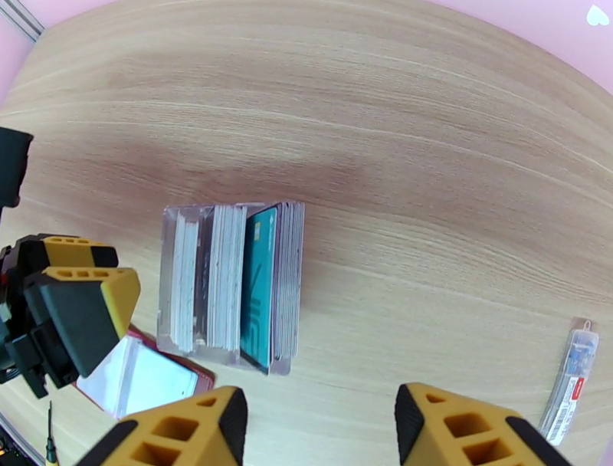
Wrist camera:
Query: How far away does the table @ (421, 154) sit from the point where this was shot, in cm? Just the number.
Result: 25.6
Query: The teal card @ (258, 292) closer than pixel (546, 244)?
Result: yes
Query: Give me the depth of pixel (328, 258). [cm] Just the number.
Result: 24.8
Query: the depth at the credit cards @ (225, 284), in cm? Just the number.
Result: 18.1
